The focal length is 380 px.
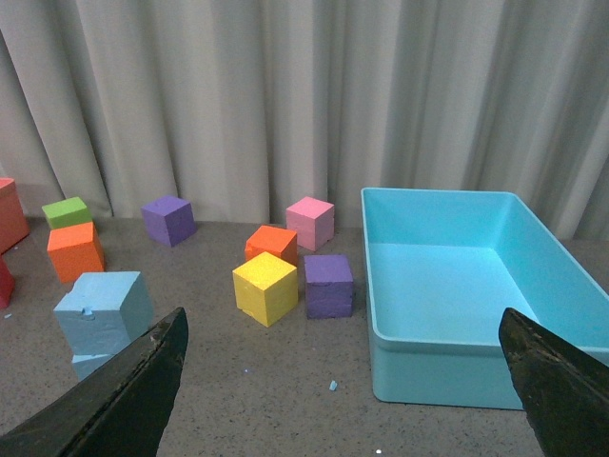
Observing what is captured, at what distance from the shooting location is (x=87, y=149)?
67.5cm

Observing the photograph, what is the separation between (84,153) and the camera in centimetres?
67.4

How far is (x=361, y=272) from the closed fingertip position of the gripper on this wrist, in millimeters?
495

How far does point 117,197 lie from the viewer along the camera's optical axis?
73.2 centimetres

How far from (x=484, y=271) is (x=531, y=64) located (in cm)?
33.5

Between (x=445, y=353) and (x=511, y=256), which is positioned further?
(x=511, y=256)

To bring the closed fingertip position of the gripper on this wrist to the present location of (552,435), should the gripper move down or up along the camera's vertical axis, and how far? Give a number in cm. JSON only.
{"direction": "down", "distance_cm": 2.1}

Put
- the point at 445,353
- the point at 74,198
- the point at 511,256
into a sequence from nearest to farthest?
the point at 445,353
the point at 511,256
the point at 74,198

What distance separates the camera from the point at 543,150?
61.7 cm

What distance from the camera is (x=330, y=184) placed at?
0.716 m

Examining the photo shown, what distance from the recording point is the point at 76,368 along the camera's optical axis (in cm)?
37.0

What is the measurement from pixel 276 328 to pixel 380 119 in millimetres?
381

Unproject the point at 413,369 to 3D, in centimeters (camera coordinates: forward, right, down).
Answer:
(34.9, 10.0, 12.6)

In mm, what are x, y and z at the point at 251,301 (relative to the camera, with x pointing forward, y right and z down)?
(480, -68, 86)

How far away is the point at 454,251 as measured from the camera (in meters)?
0.626

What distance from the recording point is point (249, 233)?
0.687 m

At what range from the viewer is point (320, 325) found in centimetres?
48.4

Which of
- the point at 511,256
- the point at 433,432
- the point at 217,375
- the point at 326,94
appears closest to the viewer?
the point at 433,432

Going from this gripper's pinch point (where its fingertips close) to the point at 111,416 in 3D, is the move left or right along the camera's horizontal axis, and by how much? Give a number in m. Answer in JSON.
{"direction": "left", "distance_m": 0.043}

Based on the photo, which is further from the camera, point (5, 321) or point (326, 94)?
point (326, 94)

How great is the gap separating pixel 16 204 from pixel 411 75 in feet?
2.321

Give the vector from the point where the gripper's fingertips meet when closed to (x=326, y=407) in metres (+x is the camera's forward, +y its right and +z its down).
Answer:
(0.283, 0.014, 0.155)

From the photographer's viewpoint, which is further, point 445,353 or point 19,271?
point 19,271

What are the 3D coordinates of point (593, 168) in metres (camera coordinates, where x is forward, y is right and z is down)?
(0.626, 0.481, -0.109)

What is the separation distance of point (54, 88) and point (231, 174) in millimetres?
310

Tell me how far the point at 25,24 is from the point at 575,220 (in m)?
0.951

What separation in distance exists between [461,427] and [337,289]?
195 mm
